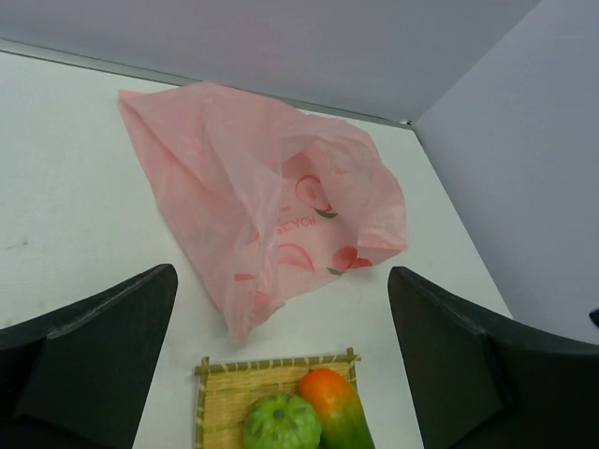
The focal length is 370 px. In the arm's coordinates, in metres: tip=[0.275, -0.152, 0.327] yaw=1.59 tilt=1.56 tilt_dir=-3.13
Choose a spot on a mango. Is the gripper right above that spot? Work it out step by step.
Mango: pixel (335, 412)
Where the gripper would land: (147, 415)
Offset right in the picture ≈ 0.184 m
Offset up in the picture ≈ 0.010 m
Picture right, in the arm's axes = (cos(yaw), sin(yaw)) = (cos(1.59), sin(1.59)) = (-0.019, 1.000)
Picture up, in the arm's axes = (-sin(yaw), cos(yaw)) = (-1.000, -0.019)
Move = offset right × picture right + offset up × picture up = 0.184 × (-0.019, 1.000) + 0.010 × (-1.000, -0.019) = (-0.013, 0.184) m
Goal = tip + move = (0.275, -0.152) + (-0.013, 0.184) = (0.262, 0.032) m
Distance to move = √((-0.013)² + 0.184²) = 0.184 m
Lined up (within 0.02 m)? 0.184 ≥ 0.02, so no
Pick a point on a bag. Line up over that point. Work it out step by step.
Bag: pixel (271, 206)
Where the gripper would land: (147, 415)
Offset right in the picture ≈ 0.051 m
Offset up in the picture ≈ 0.168 m
Picture right, in the arm's axes = (cos(yaw), sin(yaw)) = (cos(1.59), sin(1.59)) = (-0.019, 1.000)
Picture up, in the arm's axes = (-sin(yaw), cos(yaw)) = (-1.000, -0.019)
Move = offset right × picture right + offset up × picture up = 0.051 × (-0.019, 1.000) + 0.168 × (-1.000, -0.019) = (-0.169, 0.048) m
Goal = tip + move = (0.275, -0.152) + (-0.169, 0.048) = (0.106, -0.104) m
Distance to move = √((-0.169)² + 0.048²) = 0.176 m
Lined up to begin with (within 0.02 m)? 0.176 ≥ 0.02, so no
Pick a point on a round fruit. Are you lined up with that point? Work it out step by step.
Round fruit: pixel (281, 423)
Where the gripper would land: (147, 415)
Offset right in the picture ≈ 0.117 m
Offset up in the picture ≈ -0.007 m
Picture right, in the arm's axes = (cos(yaw), sin(yaw)) = (cos(1.59), sin(1.59)) = (-0.019, 1.000)
Picture up, in the arm's axes = (-sin(yaw), cos(yaw)) = (-1.000, -0.019)
Move = offset right × picture right + offset up × picture up = 0.117 × (-0.019, 1.000) + (-0.007) × (-1.000, -0.019) = (0.005, 0.117) m
Goal = tip + move = (0.275, -0.152) + (0.005, 0.117) = (0.280, -0.035) m
Distance to move = √(0.005² + 0.117²) = 0.117 m
Lined up (within 0.02 m)? 0.117 ≥ 0.02, so no
